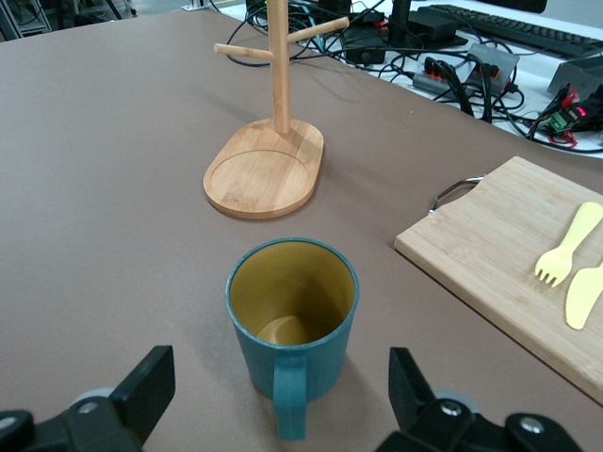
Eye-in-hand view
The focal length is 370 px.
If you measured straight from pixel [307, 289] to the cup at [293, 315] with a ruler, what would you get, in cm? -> 4.1 centimetres
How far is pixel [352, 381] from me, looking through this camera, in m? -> 0.282 metres
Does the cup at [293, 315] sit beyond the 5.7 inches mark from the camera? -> yes
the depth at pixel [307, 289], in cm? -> 29.2 centimetres
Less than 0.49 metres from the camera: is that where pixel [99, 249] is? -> yes
